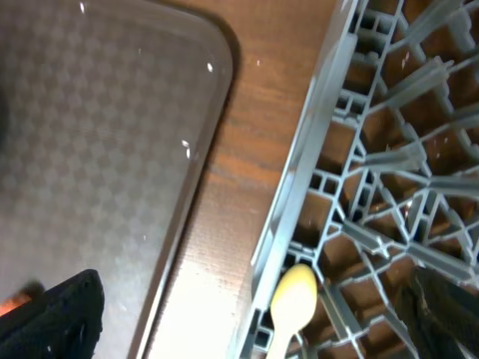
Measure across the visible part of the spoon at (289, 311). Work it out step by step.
True span ≈ 3.3 cm
Opposite edges: (270, 310), (314, 313)
Span in pixels = √((314 − 270)² + (313 − 310)²) = 44 px
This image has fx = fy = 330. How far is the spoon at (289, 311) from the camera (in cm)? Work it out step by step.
Depth = focal length × true span ÷ span in pixels = 330 × 3.3 ÷ 44 = 24.8 cm
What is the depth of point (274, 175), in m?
0.28
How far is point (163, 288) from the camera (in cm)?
28.1
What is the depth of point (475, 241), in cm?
24.5
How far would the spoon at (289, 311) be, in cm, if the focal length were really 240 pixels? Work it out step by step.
Depth = focal length × true span ÷ span in pixels = 240 × 3.3 ÷ 44 = 18.0 cm
